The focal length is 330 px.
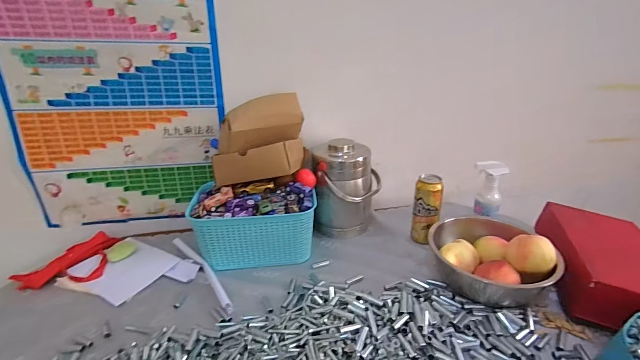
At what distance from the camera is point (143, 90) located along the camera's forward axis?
0.77m

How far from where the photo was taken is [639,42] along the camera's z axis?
1158 mm

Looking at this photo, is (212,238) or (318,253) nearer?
(212,238)

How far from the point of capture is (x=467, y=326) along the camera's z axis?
0.55 metres

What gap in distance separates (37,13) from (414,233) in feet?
3.14

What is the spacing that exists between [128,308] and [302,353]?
36.4 cm

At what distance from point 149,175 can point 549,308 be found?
0.94 metres

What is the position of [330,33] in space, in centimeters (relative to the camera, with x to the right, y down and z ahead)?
(2.9, -39.8, 87.8)

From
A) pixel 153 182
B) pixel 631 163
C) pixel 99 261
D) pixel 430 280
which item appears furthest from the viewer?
pixel 631 163

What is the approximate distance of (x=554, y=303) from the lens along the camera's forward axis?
2.068 ft

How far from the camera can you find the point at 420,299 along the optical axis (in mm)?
597

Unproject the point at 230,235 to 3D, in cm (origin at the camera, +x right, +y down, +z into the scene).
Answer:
(-19.0, 11.8, 69.7)

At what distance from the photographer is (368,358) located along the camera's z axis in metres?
0.51

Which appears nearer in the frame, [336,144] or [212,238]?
[212,238]

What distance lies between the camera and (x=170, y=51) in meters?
0.74

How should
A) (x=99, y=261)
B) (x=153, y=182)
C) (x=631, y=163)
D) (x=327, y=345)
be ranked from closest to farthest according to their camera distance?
(x=327, y=345) < (x=99, y=261) < (x=153, y=182) < (x=631, y=163)

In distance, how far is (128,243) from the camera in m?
0.81

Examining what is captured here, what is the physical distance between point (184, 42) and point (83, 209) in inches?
19.39

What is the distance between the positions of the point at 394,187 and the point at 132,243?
0.72 metres

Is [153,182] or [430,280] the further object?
[153,182]

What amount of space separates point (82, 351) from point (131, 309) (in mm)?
95

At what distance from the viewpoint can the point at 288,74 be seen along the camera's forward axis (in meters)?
0.87

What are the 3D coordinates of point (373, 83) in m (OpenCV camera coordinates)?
(0.166, -0.299, 1.006)
